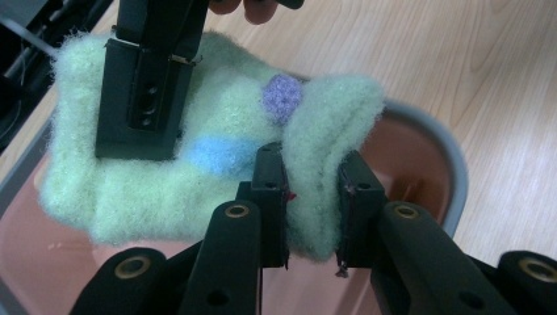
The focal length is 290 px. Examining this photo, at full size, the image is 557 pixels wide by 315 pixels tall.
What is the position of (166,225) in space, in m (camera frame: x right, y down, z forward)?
(-0.035, 0.021, 0.090)

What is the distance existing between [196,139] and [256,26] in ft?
0.797

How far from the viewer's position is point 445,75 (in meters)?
0.223

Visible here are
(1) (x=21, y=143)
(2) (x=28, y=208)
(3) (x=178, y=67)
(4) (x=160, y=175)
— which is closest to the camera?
(3) (x=178, y=67)

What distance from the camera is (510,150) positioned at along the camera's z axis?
0.191m

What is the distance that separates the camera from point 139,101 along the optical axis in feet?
0.247

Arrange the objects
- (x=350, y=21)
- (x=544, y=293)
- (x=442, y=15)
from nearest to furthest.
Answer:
1. (x=544, y=293)
2. (x=442, y=15)
3. (x=350, y=21)

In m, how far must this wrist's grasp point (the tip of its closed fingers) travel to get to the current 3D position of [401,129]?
0.060

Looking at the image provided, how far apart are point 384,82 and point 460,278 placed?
0.701 feet

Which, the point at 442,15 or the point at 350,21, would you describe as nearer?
the point at 442,15

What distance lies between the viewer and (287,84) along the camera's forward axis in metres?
0.095

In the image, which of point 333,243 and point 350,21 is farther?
point 350,21

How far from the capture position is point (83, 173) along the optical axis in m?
0.096

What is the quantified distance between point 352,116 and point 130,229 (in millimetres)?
79

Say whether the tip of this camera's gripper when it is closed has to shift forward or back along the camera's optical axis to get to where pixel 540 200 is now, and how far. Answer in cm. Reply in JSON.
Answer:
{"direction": "forward", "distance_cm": 6.2}

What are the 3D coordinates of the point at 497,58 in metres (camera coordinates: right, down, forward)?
(0.167, -0.076, 0.216)

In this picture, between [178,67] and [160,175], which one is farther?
[160,175]

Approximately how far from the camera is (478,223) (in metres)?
0.181

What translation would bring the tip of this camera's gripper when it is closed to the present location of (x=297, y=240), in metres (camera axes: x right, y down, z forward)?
(-0.004, 0.019, -0.024)

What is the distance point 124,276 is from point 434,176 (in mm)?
134

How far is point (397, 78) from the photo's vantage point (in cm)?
23.5

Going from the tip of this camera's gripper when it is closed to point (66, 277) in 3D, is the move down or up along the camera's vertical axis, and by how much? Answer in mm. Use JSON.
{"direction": "down", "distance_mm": 82}

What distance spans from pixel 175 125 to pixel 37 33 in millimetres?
1835

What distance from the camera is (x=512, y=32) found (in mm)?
219

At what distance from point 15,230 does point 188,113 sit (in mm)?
199

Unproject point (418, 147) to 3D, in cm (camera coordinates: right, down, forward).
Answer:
(6.9, -0.5, 14.0)

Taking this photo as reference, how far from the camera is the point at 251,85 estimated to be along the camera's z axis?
9.7 cm
